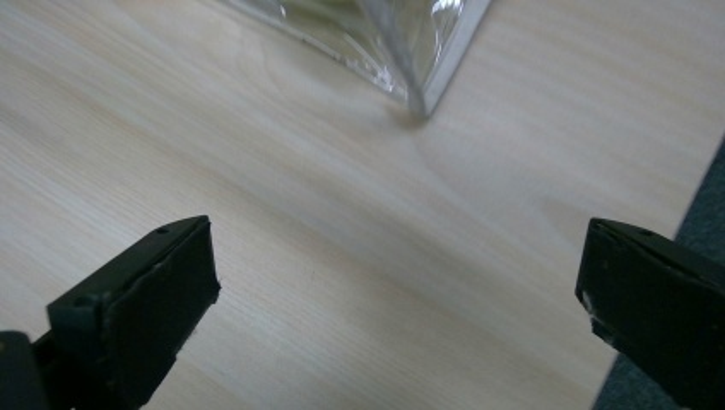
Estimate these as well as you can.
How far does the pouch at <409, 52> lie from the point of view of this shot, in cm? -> 18.2 centimetres
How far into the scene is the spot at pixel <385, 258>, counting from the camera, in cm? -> 17.1 centimetres
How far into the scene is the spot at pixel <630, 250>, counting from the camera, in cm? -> 7.4 centimetres
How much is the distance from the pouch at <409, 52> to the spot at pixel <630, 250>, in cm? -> 14.1 centimetres
